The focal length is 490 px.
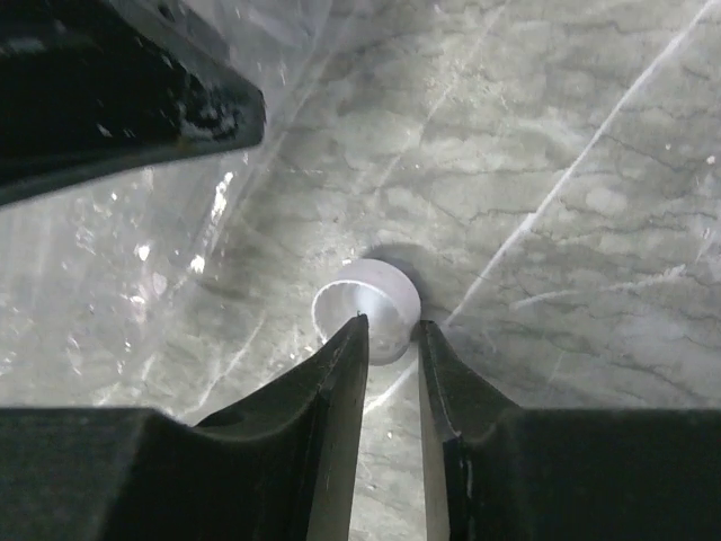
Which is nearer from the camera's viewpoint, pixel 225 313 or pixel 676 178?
pixel 676 178

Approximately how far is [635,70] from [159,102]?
0.108 meters

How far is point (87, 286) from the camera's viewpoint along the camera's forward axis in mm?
218

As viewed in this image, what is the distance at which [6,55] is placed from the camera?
0.082m

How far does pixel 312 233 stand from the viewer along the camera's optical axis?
0.537ft

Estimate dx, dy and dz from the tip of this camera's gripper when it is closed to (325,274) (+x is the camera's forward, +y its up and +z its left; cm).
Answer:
(1.7, 1.7, 2.1)

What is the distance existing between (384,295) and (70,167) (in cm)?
8.2

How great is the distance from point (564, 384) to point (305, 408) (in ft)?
0.307

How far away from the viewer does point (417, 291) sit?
0.153m

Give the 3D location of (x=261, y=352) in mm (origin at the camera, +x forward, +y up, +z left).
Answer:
(187, -30, 36)

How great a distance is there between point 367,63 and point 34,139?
0.086 metres

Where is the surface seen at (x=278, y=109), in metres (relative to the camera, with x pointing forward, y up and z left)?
(0.157, 0.051, 0.025)

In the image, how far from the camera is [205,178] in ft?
0.578

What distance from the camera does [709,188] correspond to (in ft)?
0.367

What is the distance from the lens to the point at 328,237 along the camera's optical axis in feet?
0.530

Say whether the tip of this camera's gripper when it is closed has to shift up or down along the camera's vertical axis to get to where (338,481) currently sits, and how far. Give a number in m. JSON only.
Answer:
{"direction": "down", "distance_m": 0.022}

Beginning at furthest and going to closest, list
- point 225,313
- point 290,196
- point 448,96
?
point 225,313 → point 290,196 → point 448,96

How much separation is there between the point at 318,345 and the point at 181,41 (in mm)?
109

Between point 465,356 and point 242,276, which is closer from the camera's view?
point 465,356

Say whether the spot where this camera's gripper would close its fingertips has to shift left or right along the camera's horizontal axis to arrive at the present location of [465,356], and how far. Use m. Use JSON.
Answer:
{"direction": "right", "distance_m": 0.024}

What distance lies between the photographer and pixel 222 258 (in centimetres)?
18.3

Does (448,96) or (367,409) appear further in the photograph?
(367,409)

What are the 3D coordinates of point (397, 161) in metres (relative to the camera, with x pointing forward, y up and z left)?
(0.145, 0.032, -0.011)

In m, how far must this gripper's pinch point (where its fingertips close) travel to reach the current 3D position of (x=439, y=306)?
0.017

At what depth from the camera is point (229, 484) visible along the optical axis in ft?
0.161

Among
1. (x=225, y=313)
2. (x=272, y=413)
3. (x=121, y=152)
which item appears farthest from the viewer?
(x=225, y=313)
